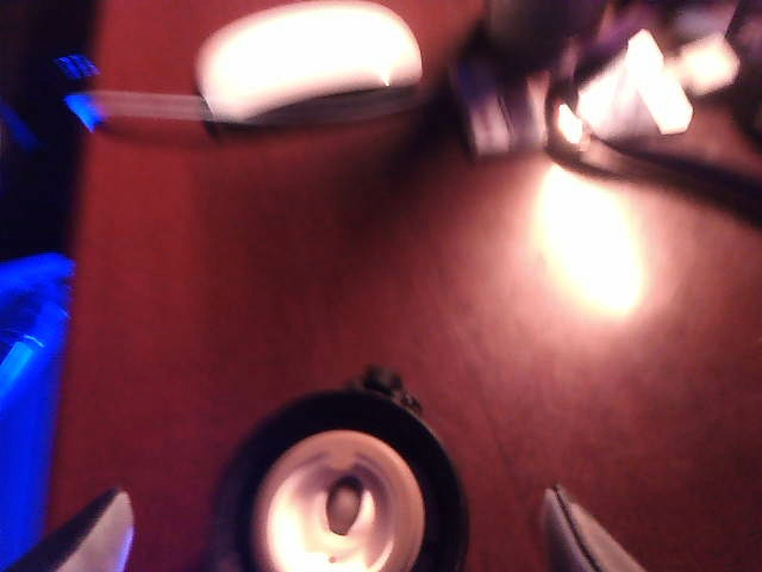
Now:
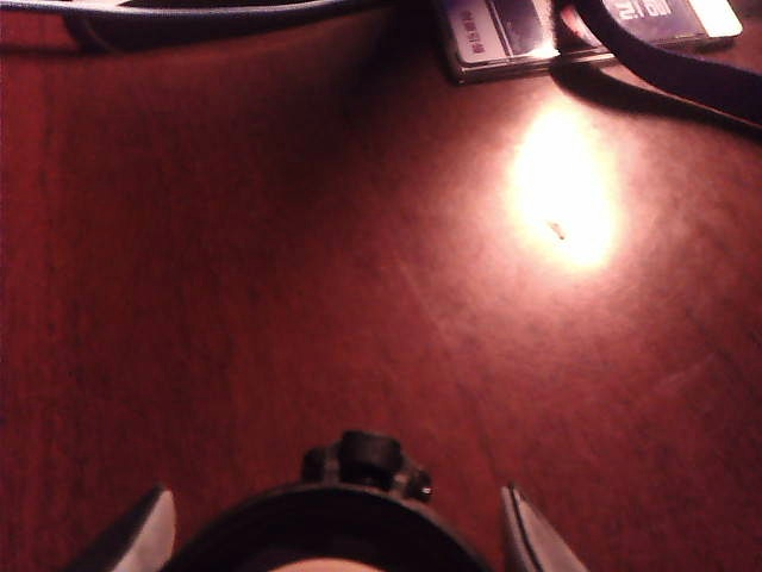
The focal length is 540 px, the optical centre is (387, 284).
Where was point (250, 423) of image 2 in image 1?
[323, 381]
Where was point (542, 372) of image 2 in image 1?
[526, 355]
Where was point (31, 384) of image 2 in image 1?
[182, 352]
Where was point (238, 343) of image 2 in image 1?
[316, 331]
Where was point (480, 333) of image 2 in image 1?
[483, 329]
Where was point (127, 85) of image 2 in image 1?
[245, 164]
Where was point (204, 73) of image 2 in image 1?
[296, 156]
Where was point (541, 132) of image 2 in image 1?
[534, 195]
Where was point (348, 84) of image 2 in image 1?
[396, 162]
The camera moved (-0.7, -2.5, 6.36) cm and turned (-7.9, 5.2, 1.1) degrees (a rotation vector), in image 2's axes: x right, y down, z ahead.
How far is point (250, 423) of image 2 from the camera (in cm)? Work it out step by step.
Match in image 1: (323, 381)
Lens distortion: small
With the camera's turn undone = (323, 381) rotated by (7.9, -5.2, -1.1) degrees = (275, 308)
Shift in y = 308 - 423 = -115 px
Pixels from centre = 308 - 284 = 24 px
Depth = (focal length × move down - pixels from centre × move ahead) / shift = (540 × (-2.5) - 24 × 6.36) / (-115) = (-1350 - 152.64) / (-115) = -1502.64 / (-115) = 13.1 cm
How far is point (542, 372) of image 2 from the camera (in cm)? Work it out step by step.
Match in image 1: (526, 355)
Lens distortion: small
With the camera's turn undone = (526, 355) rotated by (7.9, -5.2, -1.1) degrees = (474, 277)
Shift in y = 277 - 372 = -95 px
Pixels from centre = 277 - 284 = -7 px
Depth = (focal length × move down - pixels from centre × move ahead) / shift = (540 × (-2.5) - (-7) × 6.36) / (-95) = (-1350 - (-44.52)) / (-95) = -1305.48 / (-95) = 13.7 cm
